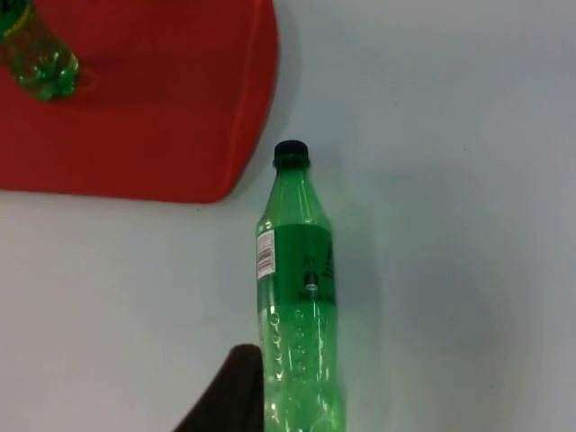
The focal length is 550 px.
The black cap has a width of 3 centimeters.
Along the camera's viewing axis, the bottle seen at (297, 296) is 40 centimeters out.
